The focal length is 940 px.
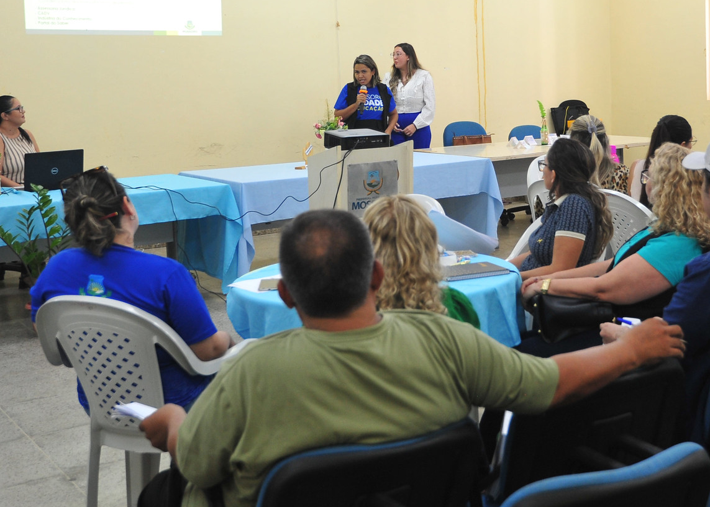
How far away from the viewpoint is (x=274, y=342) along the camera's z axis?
1657mm

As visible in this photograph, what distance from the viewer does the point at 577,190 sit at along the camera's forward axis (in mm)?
3374

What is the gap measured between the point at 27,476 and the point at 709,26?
7.72m

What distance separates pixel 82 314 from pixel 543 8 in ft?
26.3

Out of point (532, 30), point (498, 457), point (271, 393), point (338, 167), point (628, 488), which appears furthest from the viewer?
point (532, 30)

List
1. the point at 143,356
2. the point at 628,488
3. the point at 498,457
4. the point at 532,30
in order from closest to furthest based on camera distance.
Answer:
the point at 628,488, the point at 498,457, the point at 143,356, the point at 532,30

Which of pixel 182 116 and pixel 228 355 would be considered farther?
pixel 182 116

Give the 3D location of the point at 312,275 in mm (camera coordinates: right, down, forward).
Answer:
(-72, 38, 1667)

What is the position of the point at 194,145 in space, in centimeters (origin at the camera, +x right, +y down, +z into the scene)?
(-138, -94, 825)

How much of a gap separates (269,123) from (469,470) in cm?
708

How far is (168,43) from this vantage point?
7.97 m

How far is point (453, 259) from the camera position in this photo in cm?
345

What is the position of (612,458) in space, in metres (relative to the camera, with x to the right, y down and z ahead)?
(0.52, 0.42, 1.90)

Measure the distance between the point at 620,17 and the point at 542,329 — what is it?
7769 mm

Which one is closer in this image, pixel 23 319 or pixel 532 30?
pixel 23 319

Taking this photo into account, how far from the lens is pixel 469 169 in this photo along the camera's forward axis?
6.48 metres

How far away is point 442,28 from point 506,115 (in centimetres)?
117

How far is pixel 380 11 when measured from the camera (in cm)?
879

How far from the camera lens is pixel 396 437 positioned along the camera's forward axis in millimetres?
1622

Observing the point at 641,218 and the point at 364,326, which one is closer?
the point at 364,326

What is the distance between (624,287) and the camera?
2.61m

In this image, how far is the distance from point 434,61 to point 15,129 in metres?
4.17

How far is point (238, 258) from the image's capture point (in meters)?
5.90
